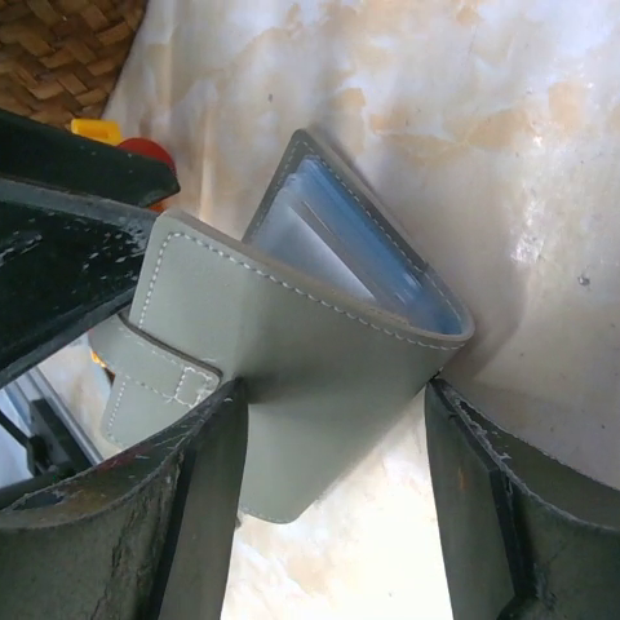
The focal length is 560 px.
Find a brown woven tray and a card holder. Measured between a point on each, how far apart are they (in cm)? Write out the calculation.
Brown woven tray: at (31, 54), depth ≈ 22.3 cm
Card holder: at (309, 309), depth ≈ 12.9 cm
Difference in the image plane ≈ 15.8 cm
Depth difference = 22.3 - 12.9 = 9.4 cm
Total distance = √(difference in the image plane² + depth difference²) = √(15.8² + 9.4²) = 18.4 cm
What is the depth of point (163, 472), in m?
0.084
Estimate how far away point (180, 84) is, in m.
0.219
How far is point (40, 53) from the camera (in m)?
0.225
